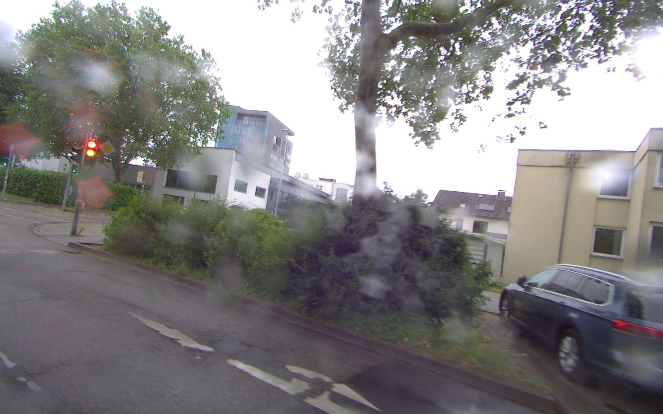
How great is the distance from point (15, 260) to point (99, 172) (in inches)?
2159

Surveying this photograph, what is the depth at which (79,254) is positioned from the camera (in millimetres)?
9558

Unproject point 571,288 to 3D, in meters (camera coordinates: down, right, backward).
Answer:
(1.14, 3.51, -5.29)

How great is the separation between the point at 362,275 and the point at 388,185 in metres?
2.22

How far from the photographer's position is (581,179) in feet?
61.3

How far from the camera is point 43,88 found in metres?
32.7

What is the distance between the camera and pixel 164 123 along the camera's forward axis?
35.5m

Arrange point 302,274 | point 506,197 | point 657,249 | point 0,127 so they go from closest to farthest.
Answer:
1. point 302,274
2. point 657,249
3. point 0,127
4. point 506,197

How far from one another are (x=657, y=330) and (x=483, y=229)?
5605 cm

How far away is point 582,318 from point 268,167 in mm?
57201

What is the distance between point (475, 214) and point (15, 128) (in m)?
52.6

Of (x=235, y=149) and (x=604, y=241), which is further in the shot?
(x=235, y=149)

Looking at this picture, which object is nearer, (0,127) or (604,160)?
(604,160)

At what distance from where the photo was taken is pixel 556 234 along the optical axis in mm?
18994

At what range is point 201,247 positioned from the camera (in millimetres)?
8785

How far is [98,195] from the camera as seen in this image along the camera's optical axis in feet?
109

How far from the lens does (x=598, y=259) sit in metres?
17.9

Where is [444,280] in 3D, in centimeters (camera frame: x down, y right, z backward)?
(117, 186, -603)

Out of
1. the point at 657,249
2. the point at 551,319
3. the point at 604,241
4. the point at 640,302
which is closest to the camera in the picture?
the point at 640,302

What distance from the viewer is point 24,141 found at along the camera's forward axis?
4076 centimetres

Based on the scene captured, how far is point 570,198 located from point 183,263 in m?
18.9

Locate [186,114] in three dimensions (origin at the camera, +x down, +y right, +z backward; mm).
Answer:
(-9313, -15129, -39664)

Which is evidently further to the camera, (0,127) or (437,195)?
(437,195)
